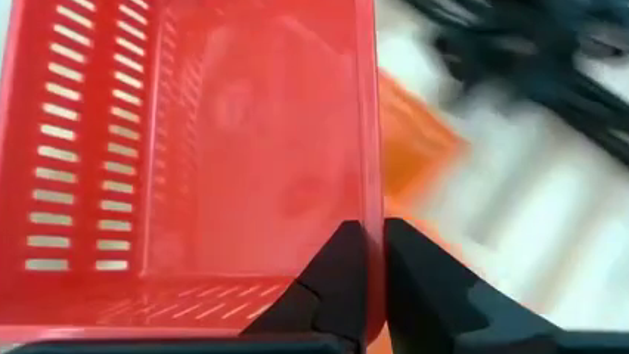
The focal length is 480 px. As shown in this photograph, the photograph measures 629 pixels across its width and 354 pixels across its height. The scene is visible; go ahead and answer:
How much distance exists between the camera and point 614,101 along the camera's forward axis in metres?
0.60

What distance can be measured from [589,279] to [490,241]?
0.381 ft

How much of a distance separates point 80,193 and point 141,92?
0.05 meters

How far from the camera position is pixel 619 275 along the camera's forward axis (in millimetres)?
524

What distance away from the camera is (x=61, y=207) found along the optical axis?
169 mm

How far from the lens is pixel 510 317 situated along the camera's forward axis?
63 mm

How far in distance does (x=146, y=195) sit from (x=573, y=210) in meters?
0.51

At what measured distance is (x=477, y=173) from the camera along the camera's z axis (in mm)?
552

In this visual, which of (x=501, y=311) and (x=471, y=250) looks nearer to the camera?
(x=501, y=311)

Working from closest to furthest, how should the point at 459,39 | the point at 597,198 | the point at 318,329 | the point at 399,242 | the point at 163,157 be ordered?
the point at 318,329
the point at 399,242
the point at 163,157
the point at 459,39
the point at 597,198

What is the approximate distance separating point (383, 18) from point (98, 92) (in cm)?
50.7

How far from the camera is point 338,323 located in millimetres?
62

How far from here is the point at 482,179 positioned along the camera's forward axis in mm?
548

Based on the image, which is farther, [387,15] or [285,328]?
[387,15]

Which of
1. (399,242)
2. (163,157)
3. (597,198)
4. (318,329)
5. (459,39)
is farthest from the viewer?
(597,198)

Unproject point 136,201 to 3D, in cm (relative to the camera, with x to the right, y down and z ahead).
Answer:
(-7.3, 1.0, 19.7)

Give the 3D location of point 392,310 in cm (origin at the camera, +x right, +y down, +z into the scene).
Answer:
(1.5, 2.5, 9.0)

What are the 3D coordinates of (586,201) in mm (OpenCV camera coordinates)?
(322, 29, 557)

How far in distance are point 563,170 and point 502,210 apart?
105 mm

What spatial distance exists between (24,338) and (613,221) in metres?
0.60

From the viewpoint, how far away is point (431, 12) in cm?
63.2

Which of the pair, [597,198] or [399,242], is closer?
[399,242]

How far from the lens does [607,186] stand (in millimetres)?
571
